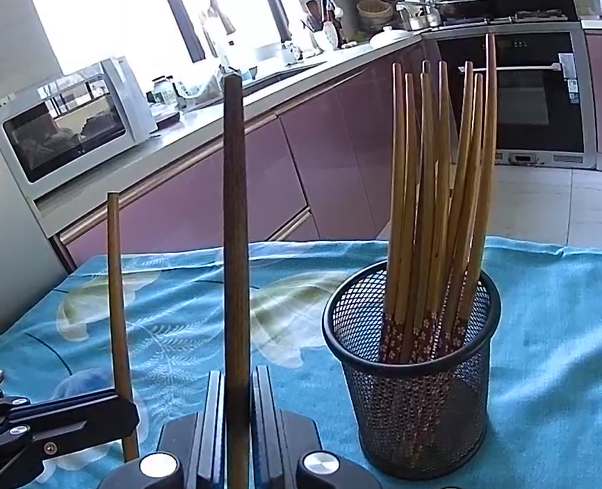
How far does the point at (516,103) lie from the point of view of this shot? [cm]
=> roughly 199.8 cm
How far does the point at (76,296) lie from the point of view of this shot? [cm]
=> roughly 54.0 cm
How far does the point at (38,32) lie from the point of view of this shot? [cm]
=> roughly 109.7 cm
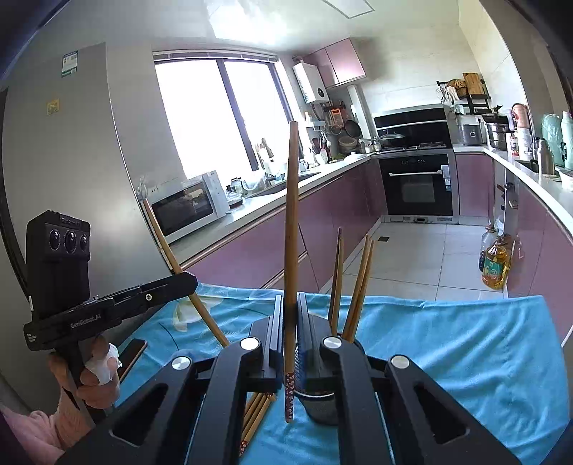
How far does the point at (441,165) lie from the point of view of this shot? [cm]
=> roughly 160.3 cm
How far does the point at (442,241) lie from the point of view of this shot? [cm]
=> roughly 163.6 cm
How far does the point at (306,226) lie from the point of view of this shot? [cm]
=> roughly 133.5 cm
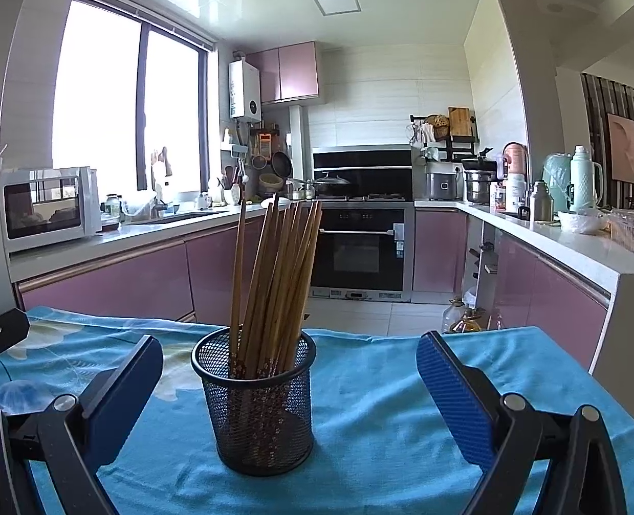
How far does the point at (171,33) lie from the point of view of this shot? [cm]
=> roughly 165.4 cm
How far does the point at (156,219) lie from the point of view of this shot? [cm]
=> roughly 157.1 cm
How far does the point at (323,146) lie from the point of view of this shot? [cm]
=> roughly 285.2 cm
